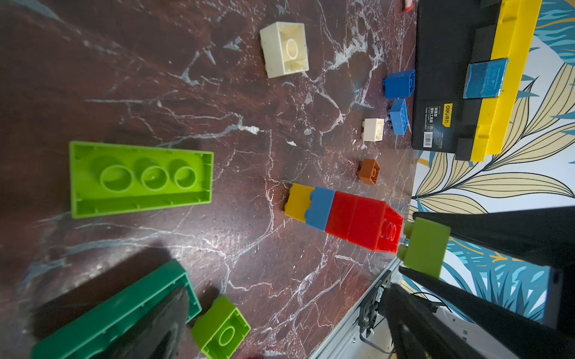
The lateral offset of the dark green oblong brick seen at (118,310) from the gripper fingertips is 8.5 centimetres to the left.
